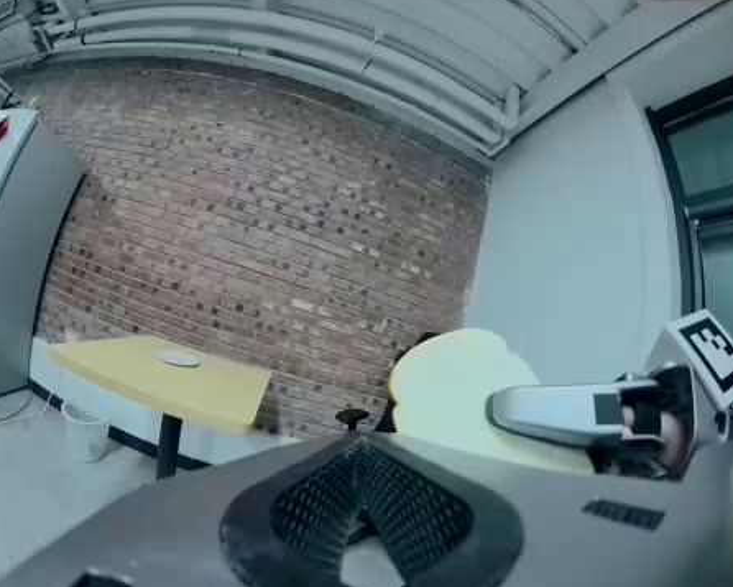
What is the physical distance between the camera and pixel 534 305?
1188mm

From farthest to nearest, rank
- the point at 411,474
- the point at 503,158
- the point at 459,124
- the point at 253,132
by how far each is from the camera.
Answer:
the point at 503,158
the point at 459,124
the point at 253,132
the point at 411,474

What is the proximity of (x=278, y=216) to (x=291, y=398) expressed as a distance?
1040mm

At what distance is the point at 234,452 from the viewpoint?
1.17 meters

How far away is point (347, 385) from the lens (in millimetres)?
1377

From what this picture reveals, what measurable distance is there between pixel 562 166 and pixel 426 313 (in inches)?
49.53

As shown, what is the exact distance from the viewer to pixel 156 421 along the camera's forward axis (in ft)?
3.44

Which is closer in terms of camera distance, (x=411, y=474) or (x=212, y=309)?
(x=411, y=474)

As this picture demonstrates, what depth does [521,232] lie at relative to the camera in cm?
140.9

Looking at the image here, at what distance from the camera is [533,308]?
3.905ft

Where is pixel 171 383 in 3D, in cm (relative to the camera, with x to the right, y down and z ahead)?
(-54.9, 25.0, 56.4)

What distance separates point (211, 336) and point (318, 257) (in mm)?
735

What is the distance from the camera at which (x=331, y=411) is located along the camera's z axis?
1.34 m

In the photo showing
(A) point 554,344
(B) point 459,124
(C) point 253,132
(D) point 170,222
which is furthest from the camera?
(B) point 459,124

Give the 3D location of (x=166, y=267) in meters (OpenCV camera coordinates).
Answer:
(-1.104, -0.158, 1.154)

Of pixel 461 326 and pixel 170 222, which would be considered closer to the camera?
pixel 170 222

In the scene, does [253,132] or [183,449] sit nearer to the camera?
[183,449]

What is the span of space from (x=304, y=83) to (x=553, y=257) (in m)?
1.98

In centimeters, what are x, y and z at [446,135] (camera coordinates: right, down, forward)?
(61.8, -123.3, 172.0)

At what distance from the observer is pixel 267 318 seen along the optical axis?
128.5 cm

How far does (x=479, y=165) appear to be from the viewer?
180.9cm

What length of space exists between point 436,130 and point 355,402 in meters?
2.02

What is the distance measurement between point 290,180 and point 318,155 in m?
0.25
